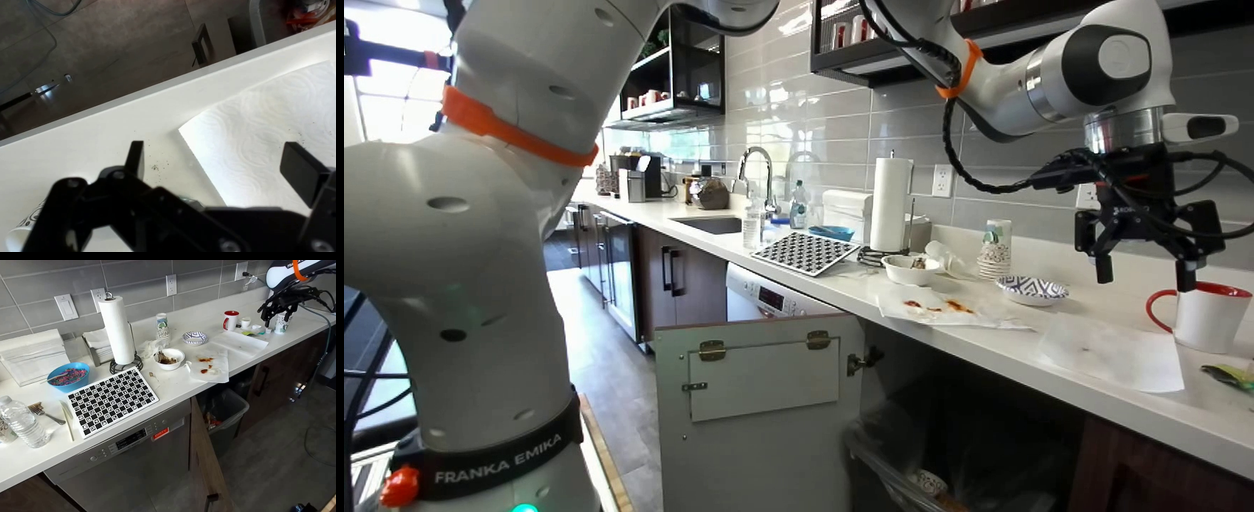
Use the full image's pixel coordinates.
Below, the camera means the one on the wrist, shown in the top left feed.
- the counter at column 85, row 151 ↔ the spot at pixel column 29, row 65 distance: 105.2 centimetres
- shallower of the spot at pixel column 2, row 175 and the spot at pixel column 29, row 65: the spot at pixel column 2, row 175
- lens-to-spot at pixel column 219, row 165 distance: 34.2 centimetres
- the counter at column 85, row 151 depth from viewpoint: 37.5 centimetres
